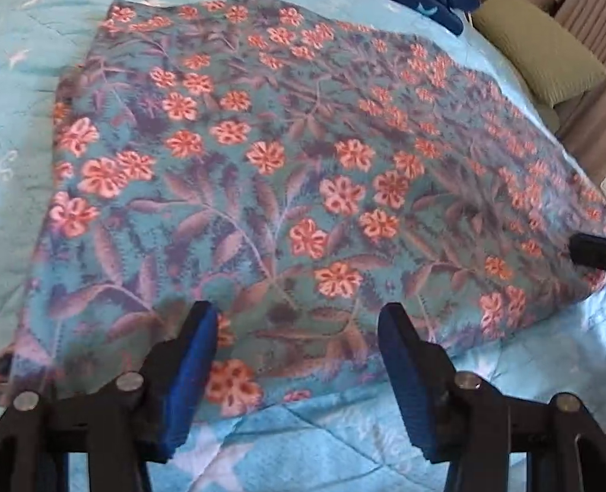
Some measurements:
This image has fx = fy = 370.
Is the spot at pixel <371, 290> nearer the camera than the spot at pixel <104, 18>, or is it the reverse?
The spot at pixel <371, 290>

i need the depth for the spot at pixel <51, 76>
17.3 cm

From where this photo was taken, how far away is the spot at pixel <434, 127>?
24.8 cm

